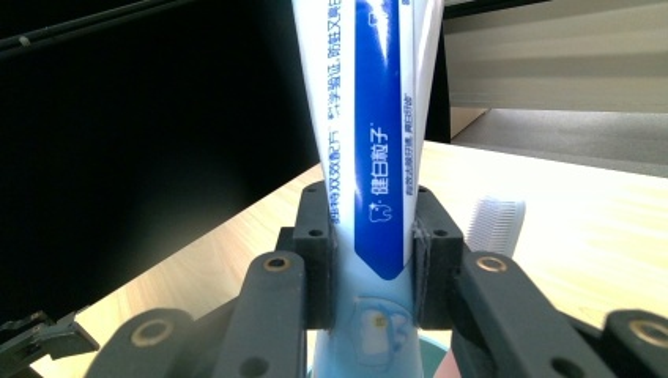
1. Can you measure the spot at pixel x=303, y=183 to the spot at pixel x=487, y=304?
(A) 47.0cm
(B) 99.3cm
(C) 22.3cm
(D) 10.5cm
(A) 47.0cm
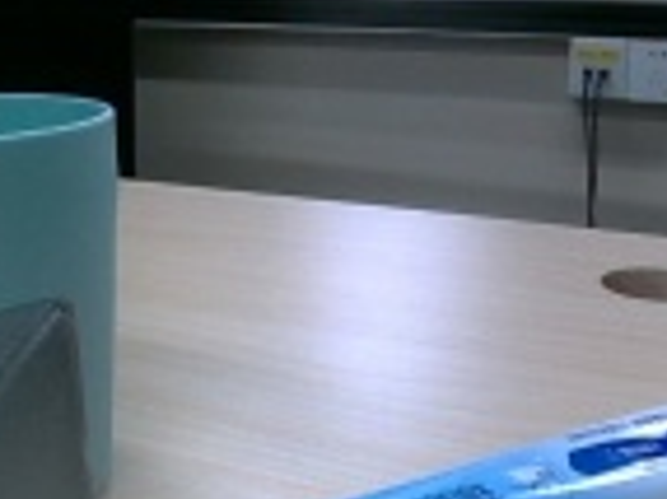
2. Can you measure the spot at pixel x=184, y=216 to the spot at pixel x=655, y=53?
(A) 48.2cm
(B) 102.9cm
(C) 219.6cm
(B) 102.9cm
